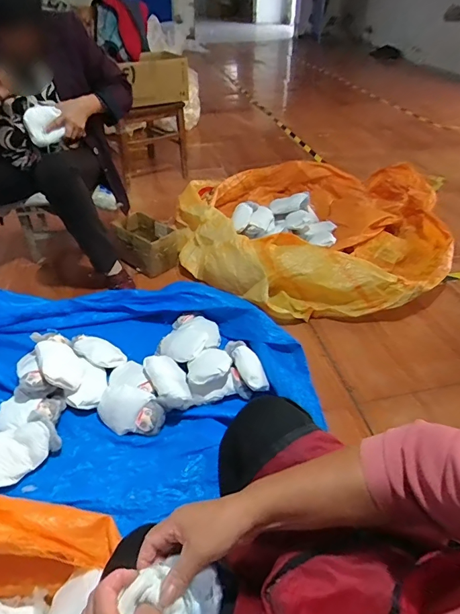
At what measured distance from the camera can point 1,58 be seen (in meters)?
1.215

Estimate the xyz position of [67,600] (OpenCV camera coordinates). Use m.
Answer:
(-0.285, 0.513, 0.706)

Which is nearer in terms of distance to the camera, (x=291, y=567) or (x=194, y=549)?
(x=194, y=549)

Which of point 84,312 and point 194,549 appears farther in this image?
point 84,312

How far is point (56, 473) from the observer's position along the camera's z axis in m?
0.963

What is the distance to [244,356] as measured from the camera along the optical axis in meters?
1.157

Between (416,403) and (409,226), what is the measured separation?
102.8cm

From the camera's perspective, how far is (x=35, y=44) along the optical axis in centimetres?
117.4

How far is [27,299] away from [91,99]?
677 mm

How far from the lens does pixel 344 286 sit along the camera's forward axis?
1382mm

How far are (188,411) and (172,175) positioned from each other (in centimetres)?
160.4

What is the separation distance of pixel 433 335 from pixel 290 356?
525 mm

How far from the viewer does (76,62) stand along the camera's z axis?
4.018 feet

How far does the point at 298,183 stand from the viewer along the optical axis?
209.3 cm

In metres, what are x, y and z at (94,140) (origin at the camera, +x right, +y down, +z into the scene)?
(-0.467, -0.573, 1.368)

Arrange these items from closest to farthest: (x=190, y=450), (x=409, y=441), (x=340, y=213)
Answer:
(x=409, y=441)
(x=190, y=450)
(x=340, y=213)

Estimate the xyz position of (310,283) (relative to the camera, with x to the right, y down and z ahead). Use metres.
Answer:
(0.277, -0.082, 1.401)

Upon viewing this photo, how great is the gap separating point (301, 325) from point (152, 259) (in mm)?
611

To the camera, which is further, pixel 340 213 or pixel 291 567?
pixel 340 213

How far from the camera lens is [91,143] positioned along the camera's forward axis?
53.80 inches

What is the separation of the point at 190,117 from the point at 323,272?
1.802 meters

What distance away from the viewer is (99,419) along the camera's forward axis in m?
1.065

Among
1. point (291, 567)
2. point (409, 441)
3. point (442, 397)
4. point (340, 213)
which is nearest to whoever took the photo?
point (409, 441)
